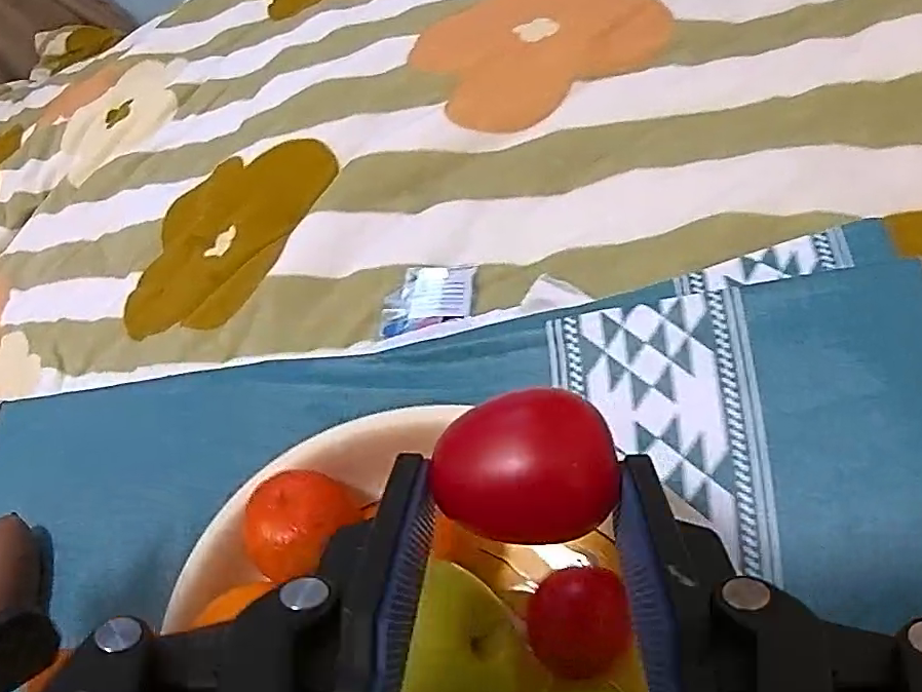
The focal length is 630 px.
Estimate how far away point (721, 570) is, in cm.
8.3
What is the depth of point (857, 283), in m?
0.20
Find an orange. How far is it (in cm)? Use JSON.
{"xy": [291, 519], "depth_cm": 17.1}
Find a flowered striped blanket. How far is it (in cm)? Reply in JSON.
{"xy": [605, 74], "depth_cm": 57.3}
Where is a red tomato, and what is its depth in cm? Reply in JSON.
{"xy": [525, 467], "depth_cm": 10.5}
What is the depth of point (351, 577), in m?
0.08
